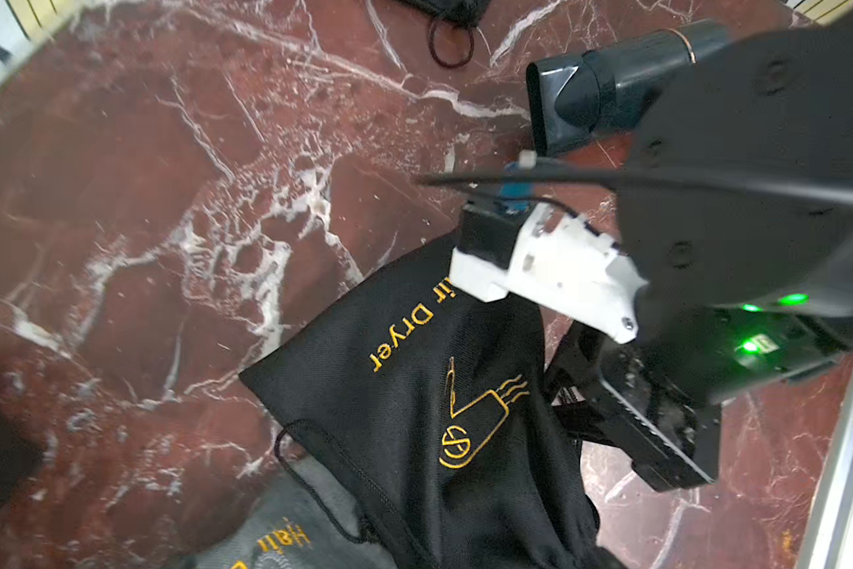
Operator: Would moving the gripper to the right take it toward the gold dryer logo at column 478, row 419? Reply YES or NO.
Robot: YES
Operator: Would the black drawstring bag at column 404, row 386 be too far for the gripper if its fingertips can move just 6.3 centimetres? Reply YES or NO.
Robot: YES
